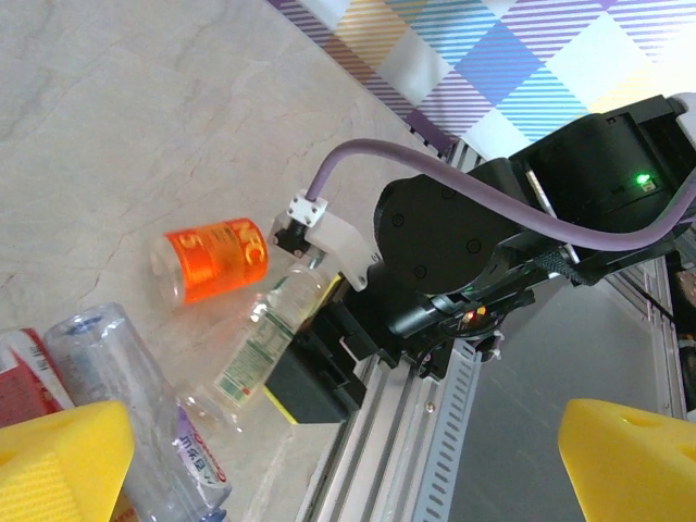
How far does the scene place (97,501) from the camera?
81 mm

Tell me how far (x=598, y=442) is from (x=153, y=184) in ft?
1.30

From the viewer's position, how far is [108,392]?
0.862ft

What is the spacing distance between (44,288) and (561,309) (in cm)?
66.0

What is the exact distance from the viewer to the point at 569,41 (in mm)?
555

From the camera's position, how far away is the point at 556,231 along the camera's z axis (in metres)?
0.17

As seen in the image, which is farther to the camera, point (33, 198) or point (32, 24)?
point (32, 24)

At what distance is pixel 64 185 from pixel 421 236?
310 millimetres

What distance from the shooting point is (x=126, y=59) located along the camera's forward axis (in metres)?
0.43

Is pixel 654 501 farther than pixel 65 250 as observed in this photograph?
No

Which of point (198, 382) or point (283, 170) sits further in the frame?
point (283, 170)

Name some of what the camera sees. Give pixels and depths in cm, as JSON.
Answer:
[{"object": "orange bottle", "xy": [212, 261], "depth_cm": 32.4}]

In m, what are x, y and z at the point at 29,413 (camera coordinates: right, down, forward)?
(-0.169, 0.082, 0.228)

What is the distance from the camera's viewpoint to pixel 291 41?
1.899 ft

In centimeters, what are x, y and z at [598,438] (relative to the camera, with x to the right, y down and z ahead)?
(4.9, 3.3, 8.0)

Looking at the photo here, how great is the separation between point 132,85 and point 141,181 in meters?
0.11

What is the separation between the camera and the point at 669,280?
946mm

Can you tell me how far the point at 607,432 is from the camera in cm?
7.7
